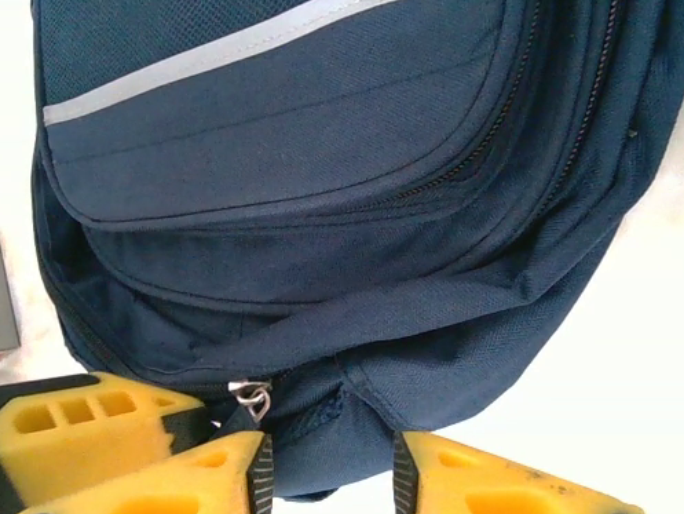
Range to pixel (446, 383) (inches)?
Pixel (446, 383) sits about 6.3 in away.
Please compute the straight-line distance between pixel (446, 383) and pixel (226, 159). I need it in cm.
~10.5 cm
